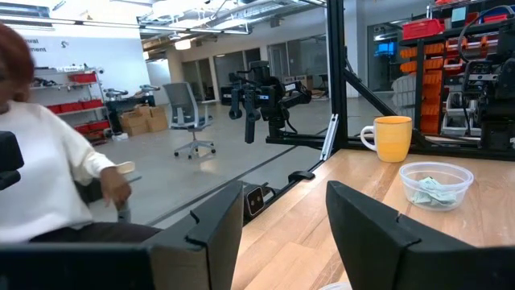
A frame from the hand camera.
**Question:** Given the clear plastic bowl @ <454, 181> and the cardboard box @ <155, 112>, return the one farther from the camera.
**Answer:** cardboard box

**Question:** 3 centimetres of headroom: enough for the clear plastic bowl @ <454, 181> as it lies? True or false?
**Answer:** false

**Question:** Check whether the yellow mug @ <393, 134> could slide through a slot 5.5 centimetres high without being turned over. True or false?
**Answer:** false

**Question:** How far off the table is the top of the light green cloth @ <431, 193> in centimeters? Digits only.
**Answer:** 5.1

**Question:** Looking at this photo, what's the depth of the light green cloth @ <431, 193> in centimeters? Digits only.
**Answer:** 41.8

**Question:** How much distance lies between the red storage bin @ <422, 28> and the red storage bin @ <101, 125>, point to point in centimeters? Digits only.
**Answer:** 515.7

